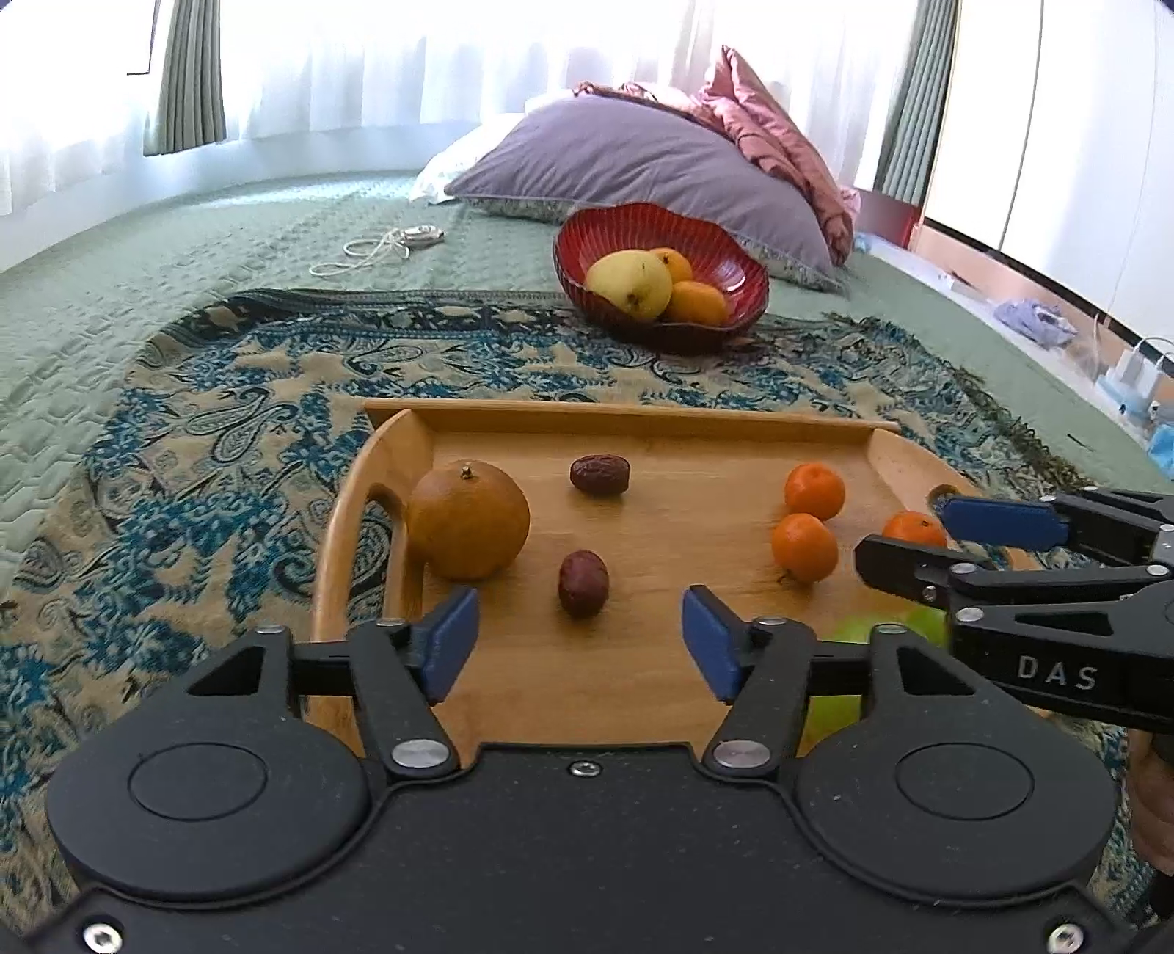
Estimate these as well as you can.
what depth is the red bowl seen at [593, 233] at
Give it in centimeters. Approximately 52.7 cm.
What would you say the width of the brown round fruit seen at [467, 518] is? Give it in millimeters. About 48 mm across.
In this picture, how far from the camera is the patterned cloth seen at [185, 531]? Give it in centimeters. Looks like 22.4 cm.
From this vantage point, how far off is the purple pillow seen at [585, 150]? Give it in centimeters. Maybe 81.5 cm.
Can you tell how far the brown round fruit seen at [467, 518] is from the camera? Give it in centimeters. Depth: 20.8 cm.
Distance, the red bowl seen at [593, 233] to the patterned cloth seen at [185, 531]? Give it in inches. Roughly 18.0 in.
